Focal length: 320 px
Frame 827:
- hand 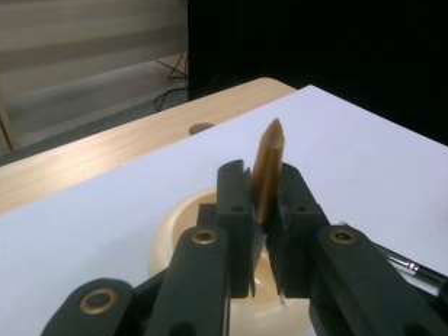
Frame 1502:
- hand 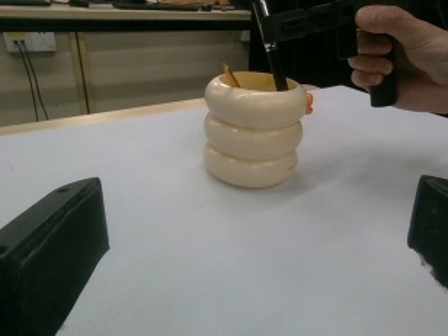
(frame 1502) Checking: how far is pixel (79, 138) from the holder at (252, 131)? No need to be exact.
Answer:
238mm.
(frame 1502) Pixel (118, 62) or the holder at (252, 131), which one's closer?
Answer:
The holder at (252, 131).
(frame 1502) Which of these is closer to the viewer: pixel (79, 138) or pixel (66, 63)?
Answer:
Pixel (79, 138).
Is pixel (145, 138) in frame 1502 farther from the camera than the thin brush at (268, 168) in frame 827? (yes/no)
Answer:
Yes.
